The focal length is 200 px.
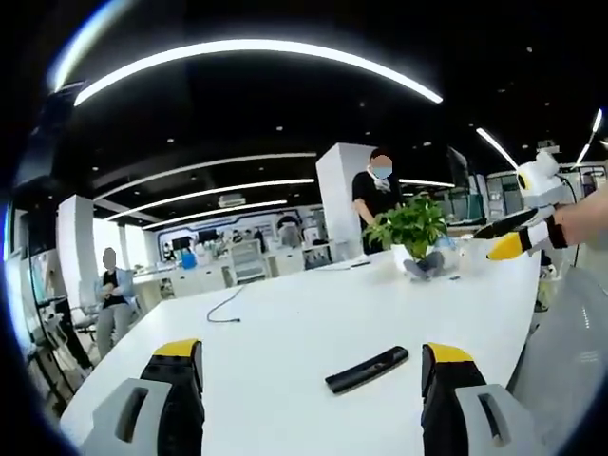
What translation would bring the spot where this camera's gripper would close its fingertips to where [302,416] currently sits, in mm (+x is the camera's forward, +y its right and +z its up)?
(82, -15, -186)

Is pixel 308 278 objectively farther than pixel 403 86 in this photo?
No

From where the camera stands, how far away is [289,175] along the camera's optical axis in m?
4.704

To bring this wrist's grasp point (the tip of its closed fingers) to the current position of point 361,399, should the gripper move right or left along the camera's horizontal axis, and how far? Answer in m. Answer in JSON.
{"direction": "right", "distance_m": 0.070}

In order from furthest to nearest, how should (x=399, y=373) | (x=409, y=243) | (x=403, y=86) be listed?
1. (x=403, y=86)
2. (x=409, y=243)
3. (x=399, y=373)

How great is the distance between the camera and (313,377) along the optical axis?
296mm

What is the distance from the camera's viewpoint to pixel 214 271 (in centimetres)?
236.3

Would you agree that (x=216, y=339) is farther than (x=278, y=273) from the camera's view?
No

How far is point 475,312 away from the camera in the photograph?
35.0 centimetres

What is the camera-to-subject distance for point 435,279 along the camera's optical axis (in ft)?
2.099

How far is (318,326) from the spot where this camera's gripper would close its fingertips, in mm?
405

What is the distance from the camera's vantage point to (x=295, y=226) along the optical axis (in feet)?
11.583

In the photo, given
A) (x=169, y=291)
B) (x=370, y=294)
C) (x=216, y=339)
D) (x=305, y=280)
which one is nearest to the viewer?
(x=216, y=339)

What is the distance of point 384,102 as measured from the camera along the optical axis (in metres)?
2.085

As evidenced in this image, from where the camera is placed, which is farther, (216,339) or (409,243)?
(409,243)

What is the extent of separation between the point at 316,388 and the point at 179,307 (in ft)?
2.749

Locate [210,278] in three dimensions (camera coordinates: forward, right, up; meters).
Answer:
(2.327, -1.350, -0.412)

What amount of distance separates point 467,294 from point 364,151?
338.2 centimetres

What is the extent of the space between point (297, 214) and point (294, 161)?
187.0cm

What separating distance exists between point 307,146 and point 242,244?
2.054m

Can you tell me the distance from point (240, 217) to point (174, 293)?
3517mm

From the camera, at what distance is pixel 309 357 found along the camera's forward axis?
361mm

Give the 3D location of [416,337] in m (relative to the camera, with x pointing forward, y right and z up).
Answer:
(0.347, 0.209, -0.187)

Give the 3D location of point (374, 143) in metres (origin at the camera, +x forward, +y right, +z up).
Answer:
(3.308, 1.122, 1.933)

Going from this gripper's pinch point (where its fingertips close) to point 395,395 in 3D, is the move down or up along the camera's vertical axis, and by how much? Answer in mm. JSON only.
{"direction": "down", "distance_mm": 163}

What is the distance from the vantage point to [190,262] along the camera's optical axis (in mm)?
2824

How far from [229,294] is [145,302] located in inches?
106.87
